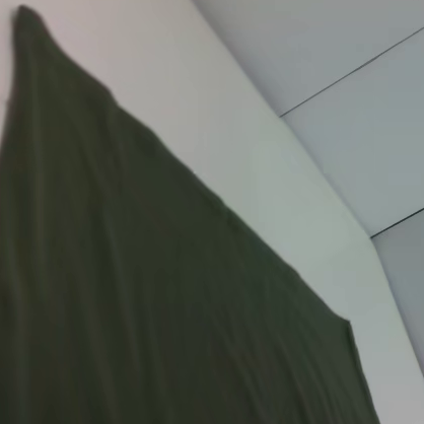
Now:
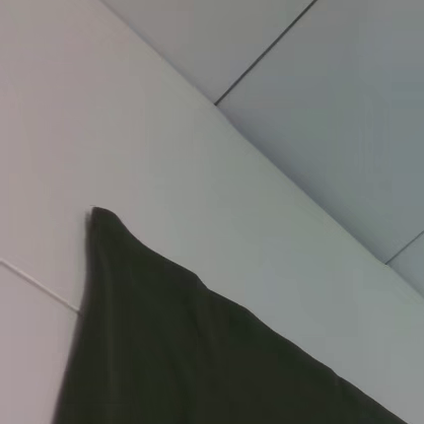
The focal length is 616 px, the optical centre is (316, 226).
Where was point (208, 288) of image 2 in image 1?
[118, 105]
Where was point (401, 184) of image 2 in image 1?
[307, 42]
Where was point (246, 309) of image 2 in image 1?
[152, 132]
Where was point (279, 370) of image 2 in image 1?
[176, 189]
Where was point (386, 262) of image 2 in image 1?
[281, 115]
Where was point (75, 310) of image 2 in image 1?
[5, 101]
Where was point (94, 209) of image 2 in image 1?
[21, 8]
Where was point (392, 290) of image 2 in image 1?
[281, 143]
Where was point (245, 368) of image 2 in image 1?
[149, 181]
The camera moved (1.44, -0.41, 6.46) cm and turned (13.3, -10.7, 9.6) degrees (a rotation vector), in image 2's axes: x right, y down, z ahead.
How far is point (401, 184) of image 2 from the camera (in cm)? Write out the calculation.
In image 1: (307, 42)
Lens distortion: small
Without the rotation = (307, 42) rotated by (-13.3, 10.7, -9.6) degrees = (403, 183)
Disparity in x = 403 − 401 = 2 px, too small to triangulate
Estimated depth ≈ 95.3 cm
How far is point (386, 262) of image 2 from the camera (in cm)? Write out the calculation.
In image 1: (281, 115)
Lens distortion: small
Without the rotation = (281, 115) rotated by (-13.3, 10.7, -9.6) degrees = (390, 256)
Disparity in y = 256 − 262 = -6 px, too small to triangulate
Estimated depth ≈ 101.0 cm
